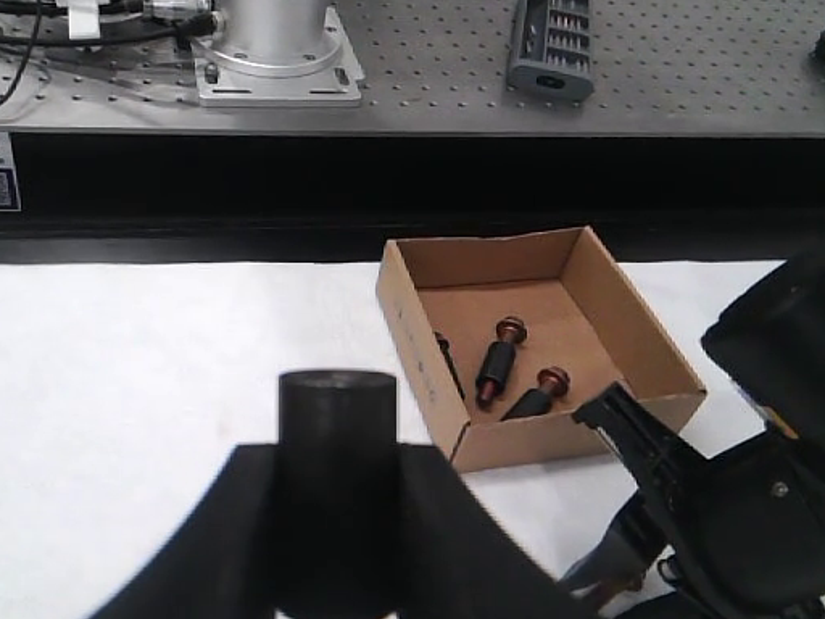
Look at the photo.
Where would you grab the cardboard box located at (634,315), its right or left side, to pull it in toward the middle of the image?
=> Left
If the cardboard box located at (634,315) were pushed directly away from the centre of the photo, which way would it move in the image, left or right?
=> Right
